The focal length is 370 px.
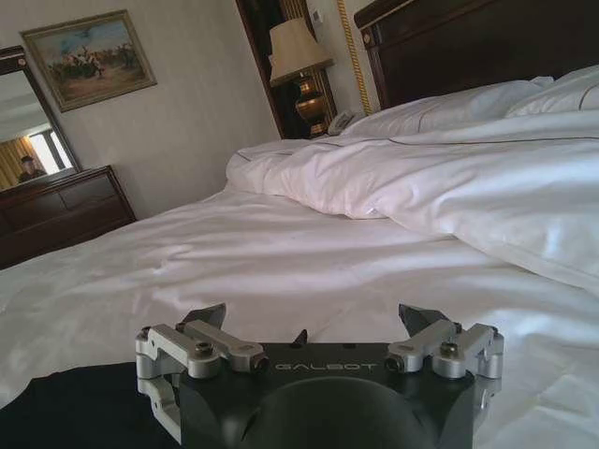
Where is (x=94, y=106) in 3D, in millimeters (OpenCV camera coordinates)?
(-1672, -1011, 3023)

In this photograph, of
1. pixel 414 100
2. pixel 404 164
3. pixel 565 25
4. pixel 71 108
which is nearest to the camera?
pixel 404 164

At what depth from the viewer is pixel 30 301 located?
87.3 centimetres

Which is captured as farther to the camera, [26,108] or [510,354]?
[26,108]

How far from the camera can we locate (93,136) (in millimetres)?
3050

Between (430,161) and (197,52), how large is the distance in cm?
329.7

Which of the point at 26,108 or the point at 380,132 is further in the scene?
the point at 26,108

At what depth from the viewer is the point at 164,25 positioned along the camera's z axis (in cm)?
313.1

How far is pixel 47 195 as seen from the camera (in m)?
2.593

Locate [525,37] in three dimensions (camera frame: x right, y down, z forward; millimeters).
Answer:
(800, -662, 1267)

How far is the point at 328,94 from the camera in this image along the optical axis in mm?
2552

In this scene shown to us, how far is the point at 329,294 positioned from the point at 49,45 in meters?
3.394

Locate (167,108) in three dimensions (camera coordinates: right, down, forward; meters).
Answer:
(-1.146, -1.064, 3.247)

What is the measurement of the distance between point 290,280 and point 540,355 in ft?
1.099

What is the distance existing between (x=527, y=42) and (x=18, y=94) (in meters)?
3.310

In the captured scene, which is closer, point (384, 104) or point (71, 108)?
point (384, 104)

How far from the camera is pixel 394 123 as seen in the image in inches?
59.65

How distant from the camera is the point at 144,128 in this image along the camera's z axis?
3.203 meters

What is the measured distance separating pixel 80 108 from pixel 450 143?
10.633 ft

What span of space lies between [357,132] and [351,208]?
1.107 meters

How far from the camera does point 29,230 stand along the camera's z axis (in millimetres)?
2578

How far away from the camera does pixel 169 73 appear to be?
10.538ft

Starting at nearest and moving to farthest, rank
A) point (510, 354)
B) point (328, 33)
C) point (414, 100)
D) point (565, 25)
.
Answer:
1. point (510, 354)
2. point (565, 25)
3. point (414, 100)
4. point (328, 33)
